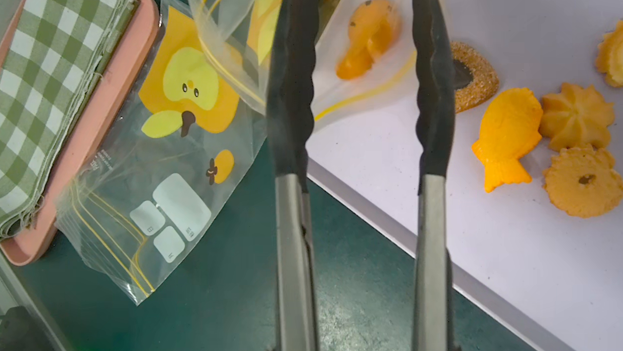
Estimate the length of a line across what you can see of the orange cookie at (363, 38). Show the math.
True span ~ 3.5 cm
Opposite edges: (348, 34), (389, 47)
Span in the image = sqrt((389 - 348)**2 + (47 - 34)**2) = 43 px
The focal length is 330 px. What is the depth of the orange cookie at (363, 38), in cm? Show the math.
Depth = focal length * true span / span in the image = 330 * 3.5 / 43 = 26.9 cm
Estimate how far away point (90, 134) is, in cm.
35.2
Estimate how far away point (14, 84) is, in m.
0.388
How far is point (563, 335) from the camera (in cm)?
20.2
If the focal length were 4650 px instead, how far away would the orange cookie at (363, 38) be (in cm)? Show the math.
Depth = focal length * true span / span in the image = 4650 * 3.5 / 43 = 378.5 cm
